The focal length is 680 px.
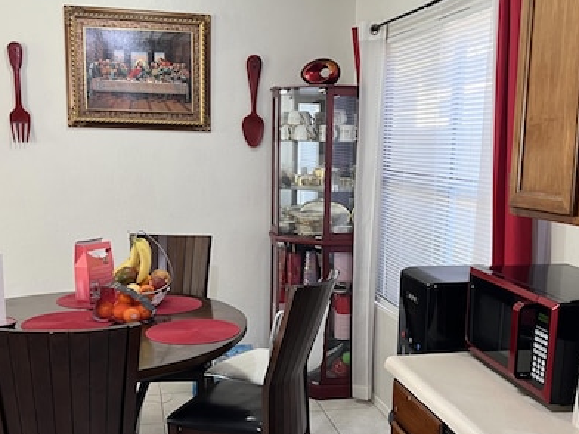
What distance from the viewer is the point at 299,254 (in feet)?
12.9

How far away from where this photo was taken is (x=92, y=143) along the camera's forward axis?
4081mm

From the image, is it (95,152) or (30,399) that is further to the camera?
(95,152)

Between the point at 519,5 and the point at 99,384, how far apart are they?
1719 mm

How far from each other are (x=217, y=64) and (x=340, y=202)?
3.77 feet

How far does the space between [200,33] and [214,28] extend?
3.7 inches

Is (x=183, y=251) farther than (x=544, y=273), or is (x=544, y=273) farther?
(x=183, y=251)

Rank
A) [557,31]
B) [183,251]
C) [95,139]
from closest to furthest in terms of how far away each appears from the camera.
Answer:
[557,31] < [183,251] < [95,139]

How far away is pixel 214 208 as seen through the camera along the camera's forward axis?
4.26m

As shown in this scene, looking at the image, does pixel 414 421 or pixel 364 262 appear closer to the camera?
pixel 414 421

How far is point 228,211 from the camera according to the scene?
4.28 metres

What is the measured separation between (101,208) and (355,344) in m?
1.72

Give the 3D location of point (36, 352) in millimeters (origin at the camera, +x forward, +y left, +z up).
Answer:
(1793, 671, -359)

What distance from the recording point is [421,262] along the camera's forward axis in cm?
337

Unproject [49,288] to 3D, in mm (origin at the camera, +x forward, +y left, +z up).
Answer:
(4137, 1456, -437)

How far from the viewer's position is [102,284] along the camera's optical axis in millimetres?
2866

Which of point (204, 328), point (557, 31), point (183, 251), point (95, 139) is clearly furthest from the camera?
point (95, 139)

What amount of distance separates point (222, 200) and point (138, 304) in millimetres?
1698

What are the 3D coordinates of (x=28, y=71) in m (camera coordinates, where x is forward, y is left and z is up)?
(3.98, 1.48, 0.82)

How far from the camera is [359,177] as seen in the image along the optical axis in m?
3.71

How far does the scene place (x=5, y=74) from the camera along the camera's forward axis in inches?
156

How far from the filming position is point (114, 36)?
404cm

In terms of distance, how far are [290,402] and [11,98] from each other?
2.55 meters
